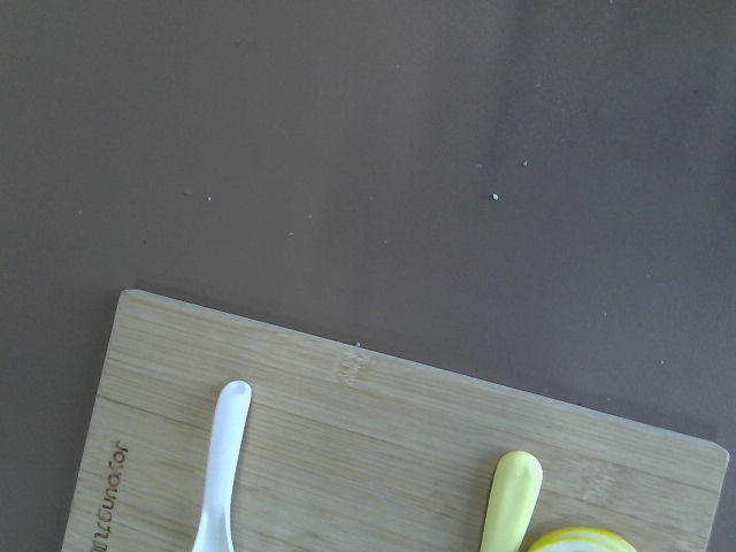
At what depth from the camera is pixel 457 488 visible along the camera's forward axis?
0.888 feet

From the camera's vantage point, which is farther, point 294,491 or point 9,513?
point 9,513

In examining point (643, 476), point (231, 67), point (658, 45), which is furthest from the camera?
point (231, 67)

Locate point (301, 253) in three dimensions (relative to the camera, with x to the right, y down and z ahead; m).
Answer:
(-0.039, -0.012, 0.309)

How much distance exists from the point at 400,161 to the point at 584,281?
0.118 m

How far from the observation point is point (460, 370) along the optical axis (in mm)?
289

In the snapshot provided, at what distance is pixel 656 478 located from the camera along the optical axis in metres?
0.255

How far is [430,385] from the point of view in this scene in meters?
0.276

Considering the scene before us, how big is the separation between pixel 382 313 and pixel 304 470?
0.310 feet

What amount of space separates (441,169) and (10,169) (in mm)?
280

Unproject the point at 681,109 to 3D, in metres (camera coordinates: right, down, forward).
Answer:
(0.161, -0.085, 0.274)

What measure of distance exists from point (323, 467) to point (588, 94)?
0.243 meters

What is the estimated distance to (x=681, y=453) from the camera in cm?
25.4

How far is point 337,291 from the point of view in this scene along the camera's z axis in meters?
0.304

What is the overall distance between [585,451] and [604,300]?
0.077 m

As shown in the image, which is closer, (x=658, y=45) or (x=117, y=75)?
(x=658, y=45)

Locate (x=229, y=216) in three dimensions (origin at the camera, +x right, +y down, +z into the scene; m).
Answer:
(-0.084, -0.034, 0.318)

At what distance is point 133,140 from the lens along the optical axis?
1.088ft

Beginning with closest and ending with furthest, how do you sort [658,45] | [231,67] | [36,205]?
[658,45] < [231,67] < [36,205]

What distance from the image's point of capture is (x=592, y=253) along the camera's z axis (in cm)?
27.9

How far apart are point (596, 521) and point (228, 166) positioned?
0.276m

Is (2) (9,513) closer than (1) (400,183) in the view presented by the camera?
No

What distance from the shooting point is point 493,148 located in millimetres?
290
